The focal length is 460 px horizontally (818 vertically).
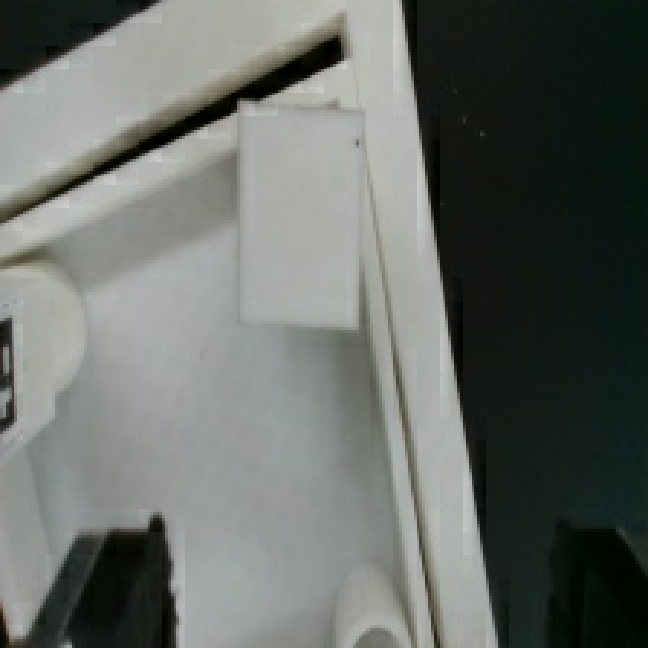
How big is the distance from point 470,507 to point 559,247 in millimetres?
80

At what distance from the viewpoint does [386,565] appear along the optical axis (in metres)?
0.215

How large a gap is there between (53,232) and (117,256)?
25 millimetres

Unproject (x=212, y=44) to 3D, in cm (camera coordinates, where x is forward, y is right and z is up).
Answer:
(16.6, -4.2, 5.6)

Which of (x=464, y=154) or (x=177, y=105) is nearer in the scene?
(x=177, y=105)

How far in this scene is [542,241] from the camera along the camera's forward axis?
0.206 metres

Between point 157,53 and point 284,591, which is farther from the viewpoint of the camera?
point 284,591

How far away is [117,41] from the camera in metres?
0.165

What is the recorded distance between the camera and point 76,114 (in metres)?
0.168

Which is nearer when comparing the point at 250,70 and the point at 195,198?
the point at 250,70

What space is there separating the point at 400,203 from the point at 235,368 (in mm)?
85

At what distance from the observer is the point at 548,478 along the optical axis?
21.6 cm

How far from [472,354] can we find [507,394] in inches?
0.78

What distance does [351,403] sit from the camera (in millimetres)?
208

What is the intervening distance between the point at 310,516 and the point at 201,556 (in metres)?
0.052

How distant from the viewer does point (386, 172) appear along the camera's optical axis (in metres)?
0.173

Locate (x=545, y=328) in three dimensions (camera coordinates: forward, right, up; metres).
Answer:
(0.209, 0.099, -0.002)

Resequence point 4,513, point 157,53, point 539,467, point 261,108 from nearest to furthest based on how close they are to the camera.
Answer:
1. point 261,108
2. point 157,53
3. point 4,513
4. point 539,467

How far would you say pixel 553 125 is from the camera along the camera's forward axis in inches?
7.95

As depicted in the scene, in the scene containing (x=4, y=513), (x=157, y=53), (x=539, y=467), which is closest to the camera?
(x=157, y=53)

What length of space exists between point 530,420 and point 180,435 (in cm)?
16.1

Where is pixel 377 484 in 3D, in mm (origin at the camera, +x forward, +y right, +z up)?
(212, 23, -43)

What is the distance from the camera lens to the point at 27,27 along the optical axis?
0.615 ft
